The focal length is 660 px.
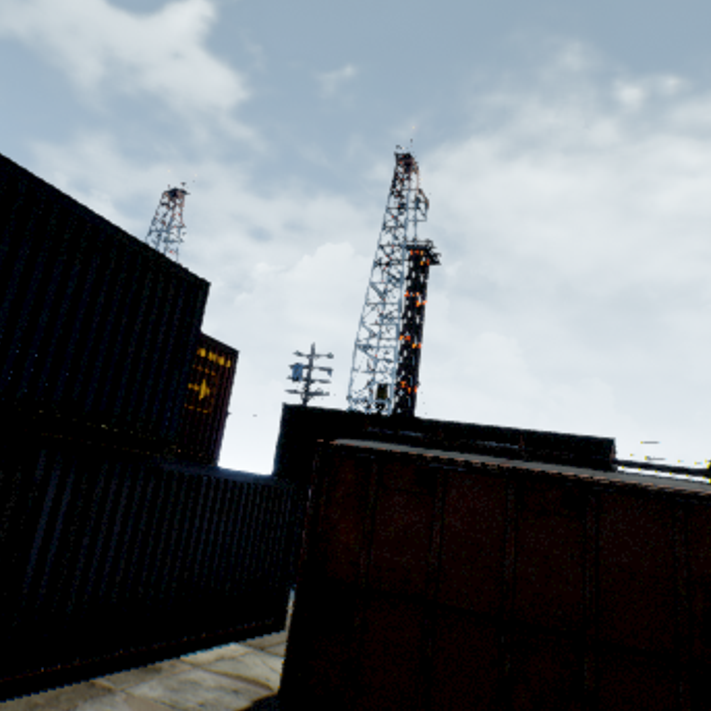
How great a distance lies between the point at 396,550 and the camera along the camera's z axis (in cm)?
876

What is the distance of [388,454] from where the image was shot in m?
8.99

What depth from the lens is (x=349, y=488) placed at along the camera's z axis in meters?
9.12

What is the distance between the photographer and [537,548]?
27.1 feet

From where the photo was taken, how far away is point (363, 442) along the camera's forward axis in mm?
9957

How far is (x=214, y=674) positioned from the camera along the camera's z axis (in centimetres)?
1104

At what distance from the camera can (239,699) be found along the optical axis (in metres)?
10.1

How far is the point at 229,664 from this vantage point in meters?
11.8

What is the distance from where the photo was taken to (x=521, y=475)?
27.5 ft
